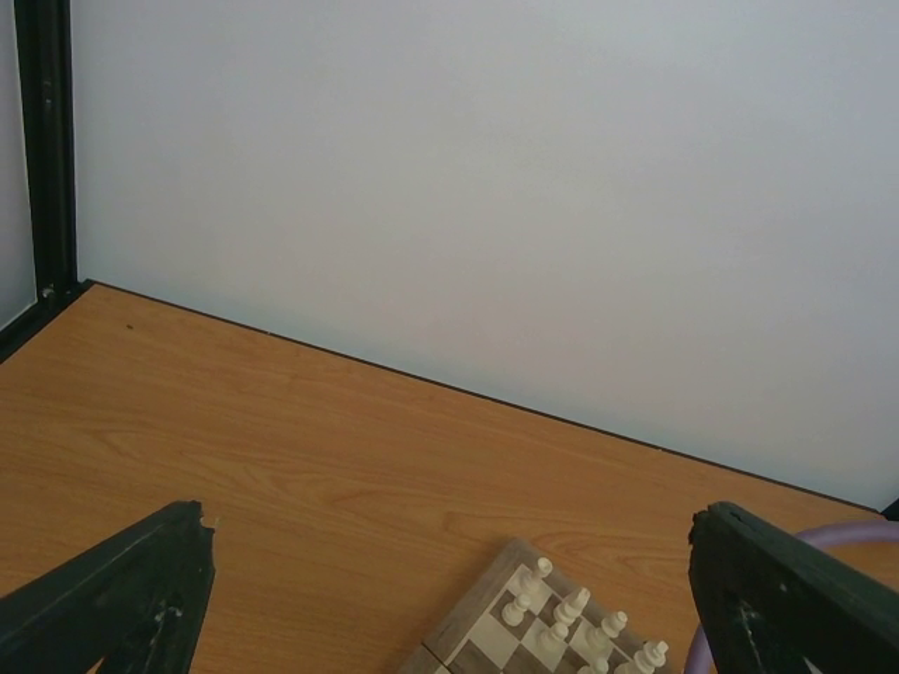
What's the distance to the board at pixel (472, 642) from the camera position?
A: 0.195 m
B: 0.401 m
B
how far ahead of the gripper tips is the pawn at pixel (513, 611) along its axis
A: 0.395 m
B: 0.223 m
C: 1.243 m
D: 0.701 m
B
how far left or right do the fingers have to go to be in line with the pawn at pixel (513, 611)
A: left: 0.049 m
B: right: 0.049 m
B
how much the gripper must go left-right, up-down and front-back for touching the cream-coloured chessmen at pixel (531, 582)?
A: left: 0.067 m / up: 0.299 m / forward: 0.254 m
B: right: 0.067 m / down: 0.299 m / forward: 0.254 m
C: left: 0.067 m / down: 0.299 m / forward: 0.254 m
D: right: 0.067 m / up: 0.299 m / forward: 0.254 m
B
Is the board on the gripper's right or left side?
A: right
B: left
A
